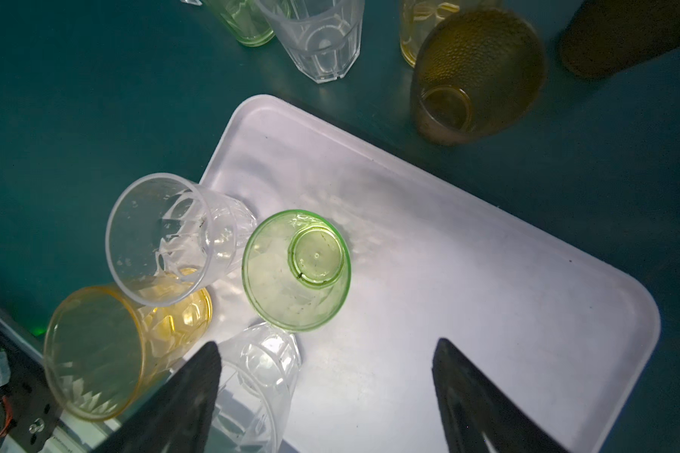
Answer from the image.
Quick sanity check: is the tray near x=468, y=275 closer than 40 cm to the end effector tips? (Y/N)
Y
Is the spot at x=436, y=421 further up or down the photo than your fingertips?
down
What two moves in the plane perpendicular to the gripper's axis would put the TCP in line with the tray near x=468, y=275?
12.5 cm right, then 5.2 cm down
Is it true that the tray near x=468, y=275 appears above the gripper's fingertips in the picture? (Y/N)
Y
